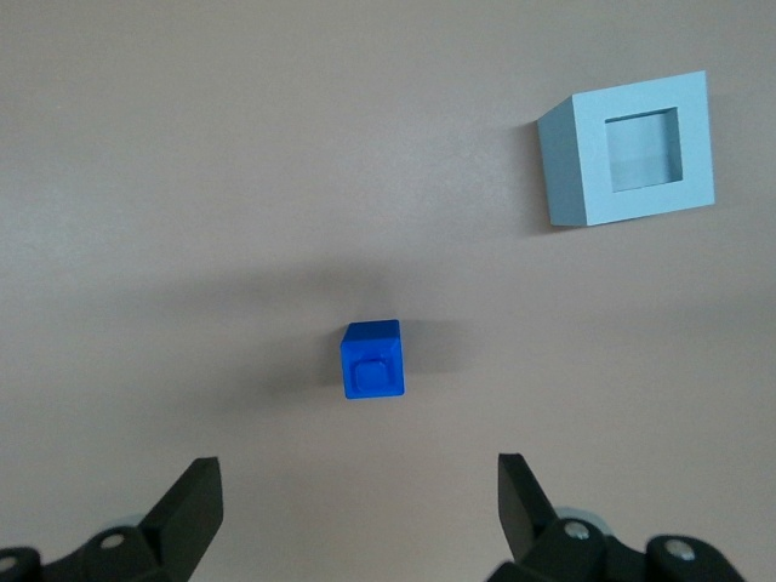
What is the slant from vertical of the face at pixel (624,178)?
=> 89°
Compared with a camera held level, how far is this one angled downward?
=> 82°
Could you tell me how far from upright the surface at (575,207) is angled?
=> 2°
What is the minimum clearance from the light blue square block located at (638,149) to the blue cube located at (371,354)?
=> 0.150 m
